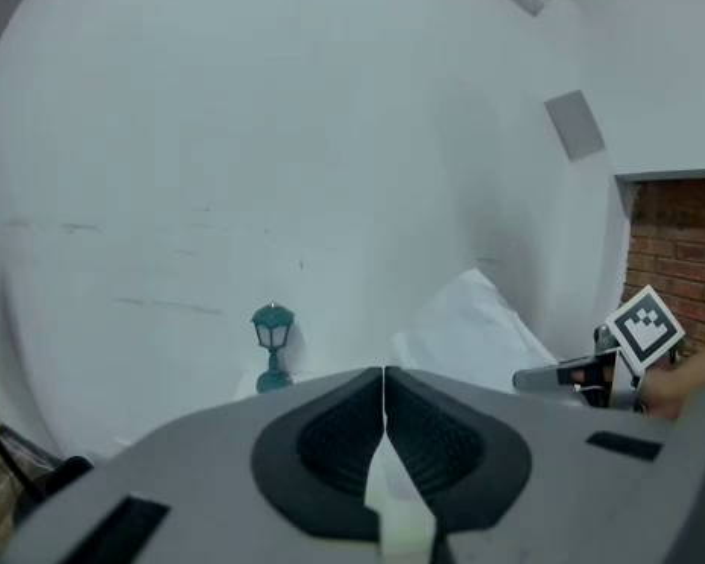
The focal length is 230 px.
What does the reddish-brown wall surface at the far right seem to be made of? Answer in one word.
Brick

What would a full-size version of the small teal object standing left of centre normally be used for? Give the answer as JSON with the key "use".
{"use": "lighting streets or paths"}

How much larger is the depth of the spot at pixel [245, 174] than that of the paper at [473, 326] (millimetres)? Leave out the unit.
106

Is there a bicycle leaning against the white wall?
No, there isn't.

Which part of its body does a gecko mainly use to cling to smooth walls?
A gecko clings to smooth walls with its toe pads.

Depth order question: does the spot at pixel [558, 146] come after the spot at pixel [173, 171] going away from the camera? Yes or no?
Yes

